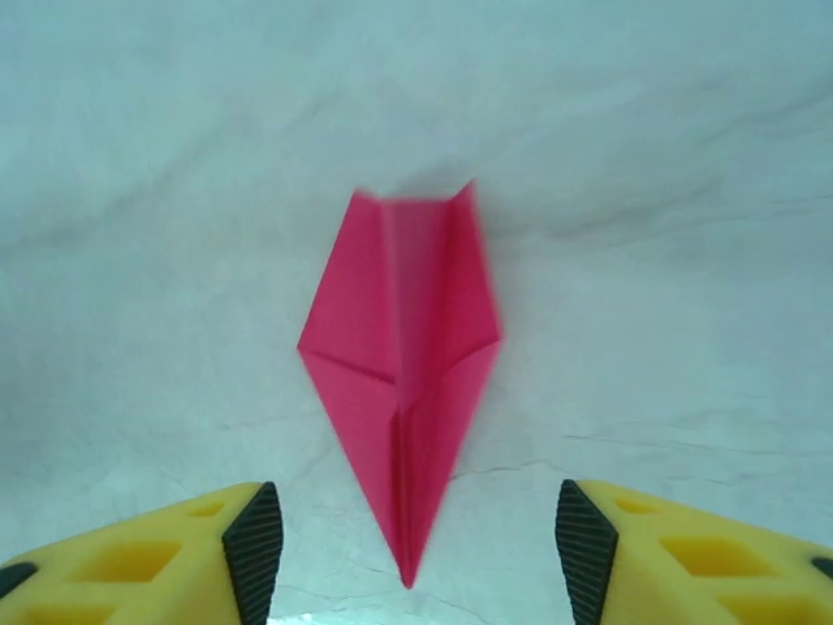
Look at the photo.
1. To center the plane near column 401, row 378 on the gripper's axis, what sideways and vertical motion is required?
You'd move 7 mm left and 77 mm down.
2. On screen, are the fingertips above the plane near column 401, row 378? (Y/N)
N.
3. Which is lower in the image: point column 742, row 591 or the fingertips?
Point column 742, row 591 is lower in the image.
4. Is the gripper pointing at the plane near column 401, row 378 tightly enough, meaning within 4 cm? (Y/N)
N
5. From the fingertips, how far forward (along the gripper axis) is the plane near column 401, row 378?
Around 159 mm to go.
